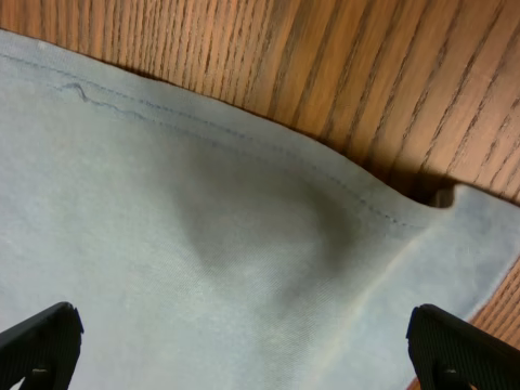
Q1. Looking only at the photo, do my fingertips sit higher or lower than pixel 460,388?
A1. The fingertips are higher in the photo.

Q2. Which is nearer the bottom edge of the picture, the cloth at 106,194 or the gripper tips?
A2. The gripper tips are closer to the bottom edge than the cloth at 106,194.

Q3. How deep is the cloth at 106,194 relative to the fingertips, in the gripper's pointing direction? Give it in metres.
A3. It's 0.070 m.

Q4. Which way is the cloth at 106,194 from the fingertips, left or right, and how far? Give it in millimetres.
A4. Best guess: 62 mm to the left.

